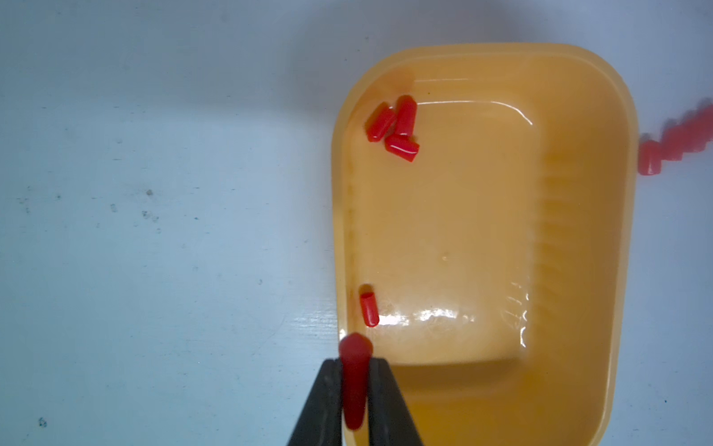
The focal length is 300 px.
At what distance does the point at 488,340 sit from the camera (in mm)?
248

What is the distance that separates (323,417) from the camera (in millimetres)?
72

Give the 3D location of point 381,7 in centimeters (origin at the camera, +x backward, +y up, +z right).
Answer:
(-19.6, 13.8, 1.7)

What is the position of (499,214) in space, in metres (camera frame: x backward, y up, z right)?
(-0.226, 0.007, 0.108)

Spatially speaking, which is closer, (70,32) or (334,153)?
(334,153)

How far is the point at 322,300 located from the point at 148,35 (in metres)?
0.210

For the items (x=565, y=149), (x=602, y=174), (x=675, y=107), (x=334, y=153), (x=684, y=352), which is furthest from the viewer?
(x=684, y=352)

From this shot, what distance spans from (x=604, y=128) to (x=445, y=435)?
21.7 centimetres

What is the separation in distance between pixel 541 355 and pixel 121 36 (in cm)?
37.2

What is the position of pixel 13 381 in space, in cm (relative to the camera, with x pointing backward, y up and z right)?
(-23.6, -11.3, -26.2)

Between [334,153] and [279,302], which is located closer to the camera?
[334,153]

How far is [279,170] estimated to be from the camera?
21.4 centimetres

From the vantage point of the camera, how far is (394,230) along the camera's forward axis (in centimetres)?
22.5

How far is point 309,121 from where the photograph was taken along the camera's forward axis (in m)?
0.209

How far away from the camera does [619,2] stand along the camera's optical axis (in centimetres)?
20.3

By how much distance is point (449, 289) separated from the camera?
237mm

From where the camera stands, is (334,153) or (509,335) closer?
(334,153)

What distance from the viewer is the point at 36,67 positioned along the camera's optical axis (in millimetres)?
193

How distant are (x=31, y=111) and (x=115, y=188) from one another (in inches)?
2.76

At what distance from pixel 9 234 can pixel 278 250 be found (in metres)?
0.190

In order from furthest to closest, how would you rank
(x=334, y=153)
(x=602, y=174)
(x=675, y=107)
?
(x=675, y=107)
(x=602, y=174)
(x=334, y=153)

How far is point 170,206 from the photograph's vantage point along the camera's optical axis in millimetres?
215

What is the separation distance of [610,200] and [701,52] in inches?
6.02
